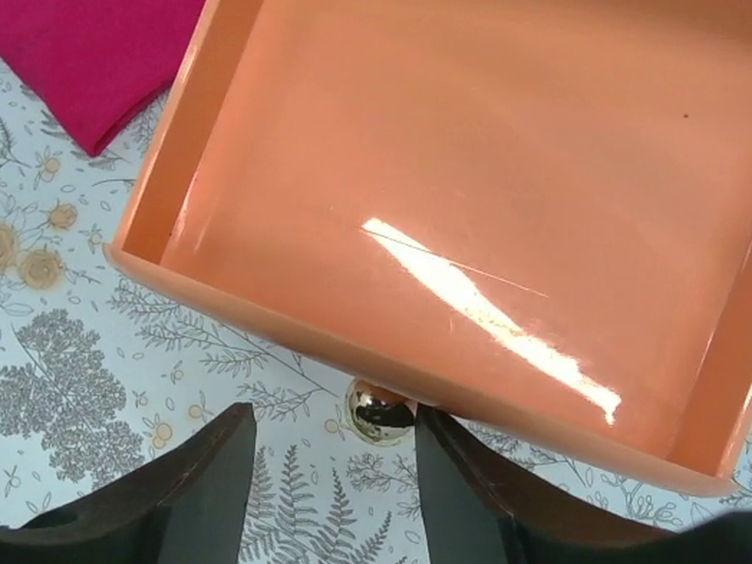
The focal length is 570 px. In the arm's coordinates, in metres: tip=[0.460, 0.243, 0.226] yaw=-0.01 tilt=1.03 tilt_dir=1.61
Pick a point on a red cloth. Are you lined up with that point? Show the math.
Red cloth: at (98, 52)
Spot straight below the gripper: (343, 417)
Offset right in the picture ≈ -0.176 m
Offset up in the picture ≈ 0.247 m
Picture right, in the arm's axes = (cos(yaw), sin(yaw)) = (cos(-0.01), sin(-0.01)) = (1.000, -0.010)
Picture up, in the arm's axes = (-sin(yaw), cos(yaw)) = (0.010, 1.000)
Move = offset right · picture right + offset up · picture up = -0.176 · (1.000, -0.010) + 0.247 · (0.010, 1.000) = (-0.174, 0.249) m
Target = tip + move = (0.460, 0.243) + (-0.174, 0.249) = (0.286, 0.492) m
Distance to move = √((-0.174)² + 0.249²) = 0.304 m
Lined up (within 0.02 m)? 0.304 ≥ 0.02, so no
